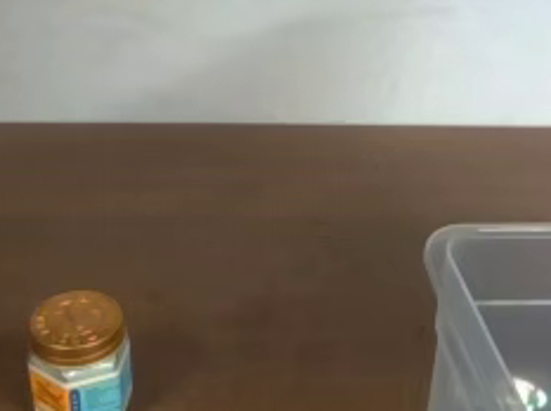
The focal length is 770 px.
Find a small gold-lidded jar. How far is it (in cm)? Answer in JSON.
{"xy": [81, 343], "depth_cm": 31.8}
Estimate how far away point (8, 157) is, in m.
0.580
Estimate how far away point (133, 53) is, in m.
0.611
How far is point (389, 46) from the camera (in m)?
0.609
